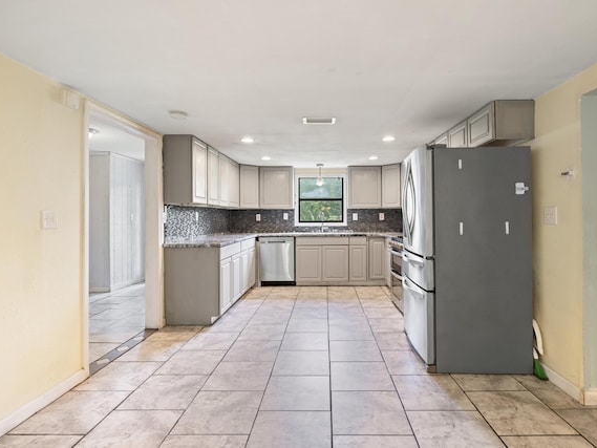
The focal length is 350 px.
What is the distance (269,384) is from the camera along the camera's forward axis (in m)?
2.43

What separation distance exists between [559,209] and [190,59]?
2.55 metres

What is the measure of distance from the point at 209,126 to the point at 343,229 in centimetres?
355

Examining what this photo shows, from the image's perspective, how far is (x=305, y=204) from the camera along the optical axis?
21.7 ft

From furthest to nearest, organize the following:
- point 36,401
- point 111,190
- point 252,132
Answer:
point 111,190
point 252,132
point 36,401

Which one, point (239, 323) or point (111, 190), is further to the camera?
point (111, 190)

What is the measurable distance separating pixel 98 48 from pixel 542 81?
8.88ft

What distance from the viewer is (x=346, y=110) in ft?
9.75

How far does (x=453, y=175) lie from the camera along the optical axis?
8.48 feet

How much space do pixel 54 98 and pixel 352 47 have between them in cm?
194

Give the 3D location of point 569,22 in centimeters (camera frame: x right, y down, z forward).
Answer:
(125, -93, 158)

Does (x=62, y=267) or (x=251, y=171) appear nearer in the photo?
(x=62, y=267)

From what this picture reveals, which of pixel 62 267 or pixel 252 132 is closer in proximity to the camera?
pixel 62 267

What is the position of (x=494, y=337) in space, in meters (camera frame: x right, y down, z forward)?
(1.44, 0.83, 2.53)

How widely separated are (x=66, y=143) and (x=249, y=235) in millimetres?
3348

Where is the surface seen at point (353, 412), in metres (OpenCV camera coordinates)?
(0.32, 1.10, 2.05)

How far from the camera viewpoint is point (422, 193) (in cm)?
268

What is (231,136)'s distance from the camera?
4000mm

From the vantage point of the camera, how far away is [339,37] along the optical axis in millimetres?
1754

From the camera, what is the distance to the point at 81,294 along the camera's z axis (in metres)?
2.63

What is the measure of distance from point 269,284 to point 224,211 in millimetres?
1505

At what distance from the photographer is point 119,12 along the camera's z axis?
5.19ft

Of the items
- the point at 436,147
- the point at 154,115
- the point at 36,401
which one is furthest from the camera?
the point at 154,115
